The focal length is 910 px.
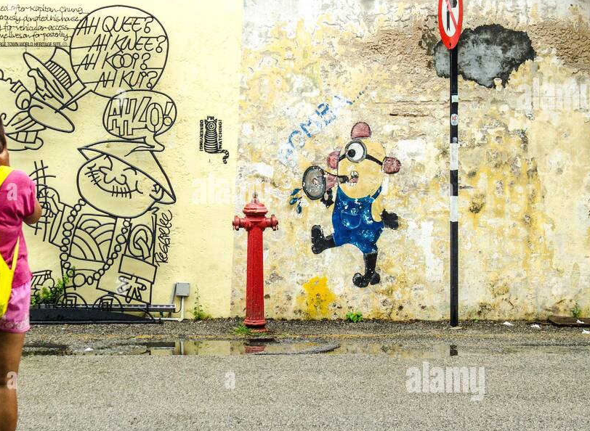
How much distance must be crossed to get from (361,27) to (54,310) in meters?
3.96

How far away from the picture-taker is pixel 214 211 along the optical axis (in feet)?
28.5

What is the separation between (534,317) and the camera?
29.6ft

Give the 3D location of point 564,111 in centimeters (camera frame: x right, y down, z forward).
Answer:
(260, -101, 901)

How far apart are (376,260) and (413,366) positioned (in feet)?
6.54

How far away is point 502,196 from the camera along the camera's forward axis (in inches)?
353

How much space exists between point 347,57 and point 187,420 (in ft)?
14.7

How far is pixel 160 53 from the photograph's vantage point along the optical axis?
8584mm

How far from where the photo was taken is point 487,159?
8949 mm

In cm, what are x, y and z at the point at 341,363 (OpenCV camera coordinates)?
(36, 115, 704)

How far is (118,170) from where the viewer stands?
28.0ft

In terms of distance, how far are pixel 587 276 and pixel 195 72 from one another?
4283mm

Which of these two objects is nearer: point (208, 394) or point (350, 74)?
point (208, 394)

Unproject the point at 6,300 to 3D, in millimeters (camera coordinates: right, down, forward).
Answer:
(-1279, 375, 3951)

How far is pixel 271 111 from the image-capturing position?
28.6 feet

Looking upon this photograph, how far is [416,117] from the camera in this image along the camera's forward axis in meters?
8.89

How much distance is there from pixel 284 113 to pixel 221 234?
4.27ft

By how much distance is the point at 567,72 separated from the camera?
9.01 m

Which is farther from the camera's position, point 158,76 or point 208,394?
point 158,76

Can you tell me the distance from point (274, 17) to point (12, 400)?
18.1ft

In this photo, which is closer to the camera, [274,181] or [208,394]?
[208,394]
